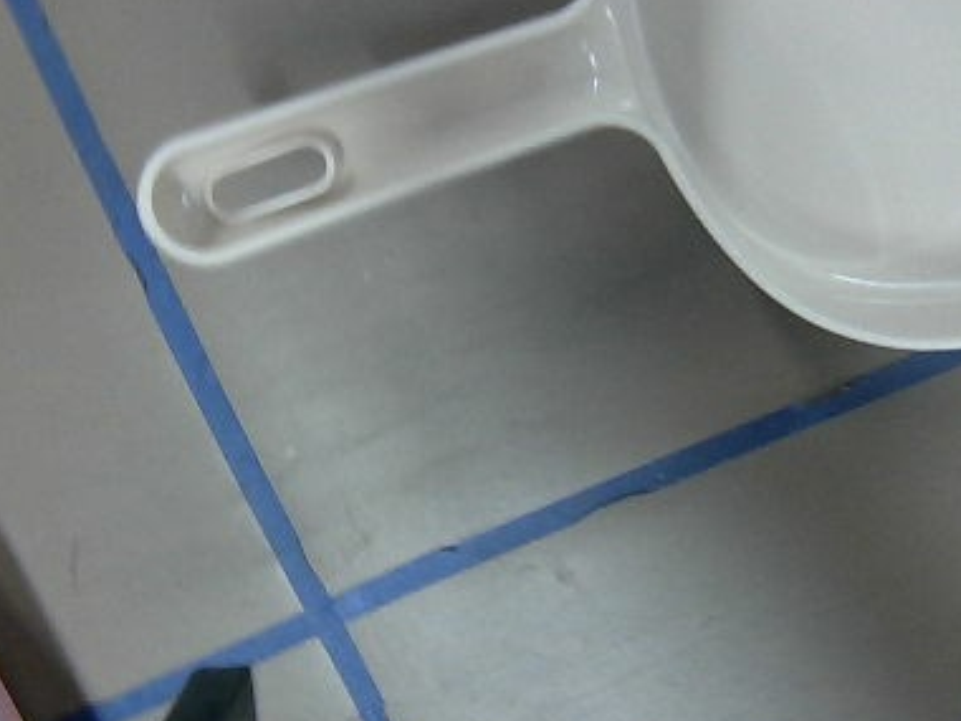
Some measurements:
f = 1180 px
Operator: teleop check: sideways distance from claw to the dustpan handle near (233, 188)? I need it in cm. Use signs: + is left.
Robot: 9.0
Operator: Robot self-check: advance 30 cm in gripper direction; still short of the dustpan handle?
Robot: no
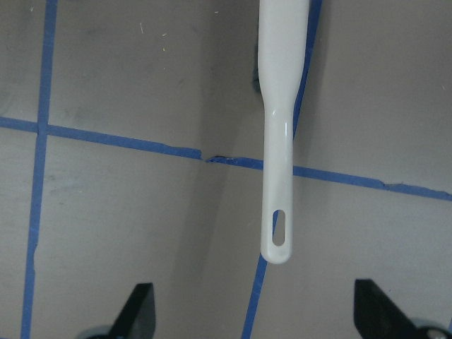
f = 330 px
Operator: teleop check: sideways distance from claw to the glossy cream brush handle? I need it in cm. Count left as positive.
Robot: -3.0
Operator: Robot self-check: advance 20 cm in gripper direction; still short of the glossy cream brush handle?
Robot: no
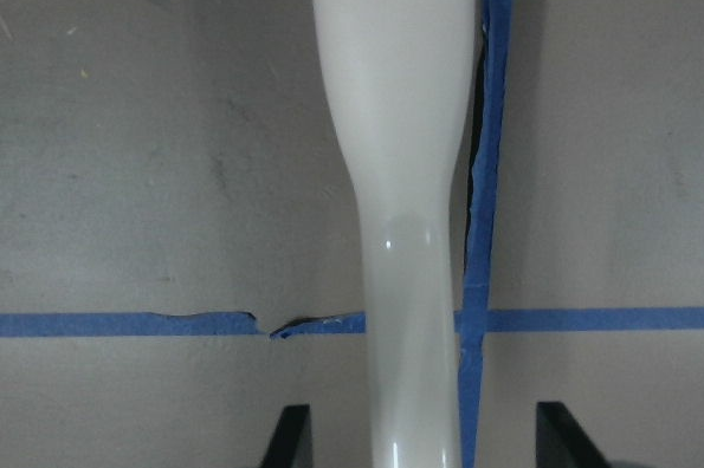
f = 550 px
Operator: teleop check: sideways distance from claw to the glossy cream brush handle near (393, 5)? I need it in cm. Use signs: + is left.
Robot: 0.9
